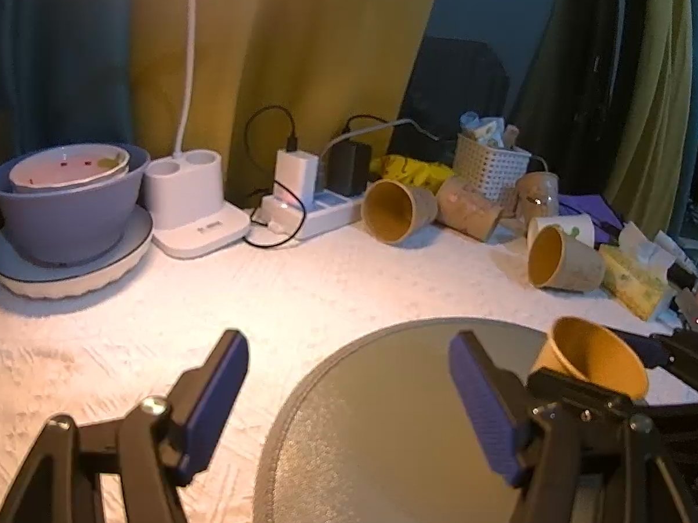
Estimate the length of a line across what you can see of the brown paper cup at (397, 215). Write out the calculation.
Real size ≈ 7.1 cm
Opposite edges: (390, 244), (406, 185)
Size in the image = √((406 - 390)² + (244 - 185)²) = 61 px
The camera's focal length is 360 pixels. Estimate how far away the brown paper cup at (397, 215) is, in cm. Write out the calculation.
Depth = focal length · real size / size in the image = 360 · 7.1 / 61 = 41.9 cm
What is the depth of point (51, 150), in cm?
26.2
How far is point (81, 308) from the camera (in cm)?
21.9
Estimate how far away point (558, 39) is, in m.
0.91
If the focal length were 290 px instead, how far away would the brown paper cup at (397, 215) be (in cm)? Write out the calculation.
Depth = focal length · real size / size in the image = 290 · 7.1 / 61 = 33.8 cm
